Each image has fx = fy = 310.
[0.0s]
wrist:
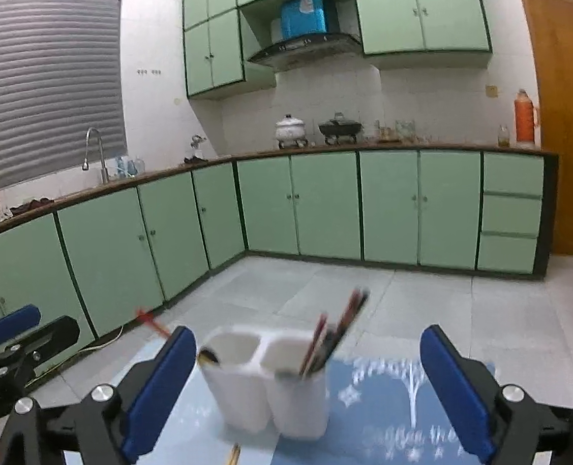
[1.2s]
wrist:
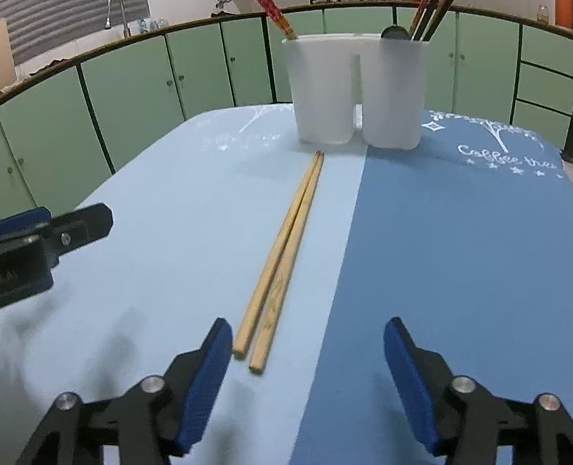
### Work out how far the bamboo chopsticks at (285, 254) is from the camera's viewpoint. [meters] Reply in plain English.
The estimated depth of the bamboo chopsticks at (285, 254) from the camera is 0.20 m.

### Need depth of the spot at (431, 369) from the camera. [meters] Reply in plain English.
The camera depth at the spot at (431, 369) is 0.08 m.

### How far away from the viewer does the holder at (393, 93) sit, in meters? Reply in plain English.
Looking through the camera, the holder at (393, 93) is about 0.28 m away.

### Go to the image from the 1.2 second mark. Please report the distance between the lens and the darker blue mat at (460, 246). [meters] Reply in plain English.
Seen from the camera, the darker blue mat at (460, 246) lies at a depth of 0.19 m.

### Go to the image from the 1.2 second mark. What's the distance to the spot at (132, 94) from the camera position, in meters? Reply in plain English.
The spot at (132, 94) has a depth from the camera of 1.30 m.

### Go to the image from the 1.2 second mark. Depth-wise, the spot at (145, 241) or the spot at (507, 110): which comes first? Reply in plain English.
The spot at (145, 241) and the spot at (507, 110) differ in depth, and the closer of them is the spot at (145, 241).

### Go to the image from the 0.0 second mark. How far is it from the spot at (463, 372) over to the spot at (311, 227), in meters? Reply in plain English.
The direct distance between the spot at (463, 372) and the spot at (311, 227) works out to 2.03 m.

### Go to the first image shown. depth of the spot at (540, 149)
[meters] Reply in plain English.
Along the camera's viewing axis, the spot at (540, 149) is 1.21 m out.

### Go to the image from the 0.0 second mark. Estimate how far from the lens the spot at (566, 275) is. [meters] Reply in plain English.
The camera is separated from the spot at (566, 275) by 1.39 m.

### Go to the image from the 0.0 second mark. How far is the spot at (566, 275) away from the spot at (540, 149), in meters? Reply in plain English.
The vector from the spot at (566, 275) to the spot at (540, 149) has a length of 0.87 m.

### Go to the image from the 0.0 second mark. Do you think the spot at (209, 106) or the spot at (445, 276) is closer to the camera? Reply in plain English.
Between the spot at (445, 276) and the spot at (209, 106), the nearer to the camera turns out to be the spot at (445, 276).

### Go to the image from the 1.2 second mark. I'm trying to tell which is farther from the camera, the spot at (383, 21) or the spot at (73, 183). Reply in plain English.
Depth comparison of the spot at (383, 21) and the spot at (73, 183): the farther is the spot at (383, 21).

